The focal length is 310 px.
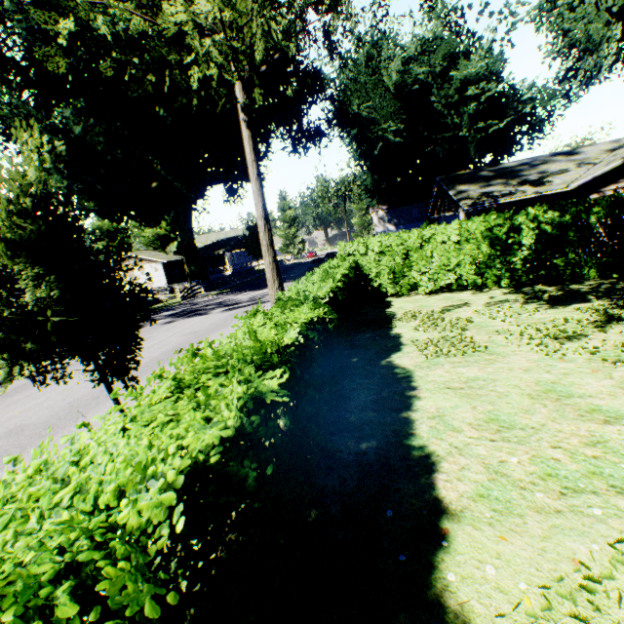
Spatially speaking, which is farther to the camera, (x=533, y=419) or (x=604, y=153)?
(x=604, y=153)

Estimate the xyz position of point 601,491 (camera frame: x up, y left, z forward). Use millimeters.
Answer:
(-1976, -3176, 3428)

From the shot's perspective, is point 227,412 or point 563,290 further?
point 563,290

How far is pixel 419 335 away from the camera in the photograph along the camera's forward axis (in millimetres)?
9227

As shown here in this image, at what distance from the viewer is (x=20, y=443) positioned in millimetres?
7098

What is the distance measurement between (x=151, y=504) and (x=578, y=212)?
1452 centimetres

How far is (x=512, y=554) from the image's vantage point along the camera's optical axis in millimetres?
2973

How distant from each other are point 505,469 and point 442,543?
55.3 inches

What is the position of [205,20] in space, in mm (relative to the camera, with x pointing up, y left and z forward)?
(11901, 4366, 12758)

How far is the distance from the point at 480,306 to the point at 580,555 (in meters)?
9.18

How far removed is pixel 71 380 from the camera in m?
11.1

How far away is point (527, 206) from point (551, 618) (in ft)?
77.7

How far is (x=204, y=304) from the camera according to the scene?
25.0m

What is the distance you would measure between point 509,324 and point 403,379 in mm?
4216

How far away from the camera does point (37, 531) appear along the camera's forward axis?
5.07 ft

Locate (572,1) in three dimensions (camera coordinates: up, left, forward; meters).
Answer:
(18.77, -15.77, 18.86)

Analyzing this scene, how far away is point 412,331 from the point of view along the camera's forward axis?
31.8 feet

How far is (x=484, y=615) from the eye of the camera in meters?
2.56

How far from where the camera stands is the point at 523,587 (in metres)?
2.66

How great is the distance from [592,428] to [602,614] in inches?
104

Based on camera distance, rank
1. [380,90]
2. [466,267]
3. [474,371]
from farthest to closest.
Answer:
[380,90] > [466,267] > [474,371]

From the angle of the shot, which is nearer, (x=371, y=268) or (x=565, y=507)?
(x=565, y=507)

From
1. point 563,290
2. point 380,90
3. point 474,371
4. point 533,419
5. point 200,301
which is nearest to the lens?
point 533,419
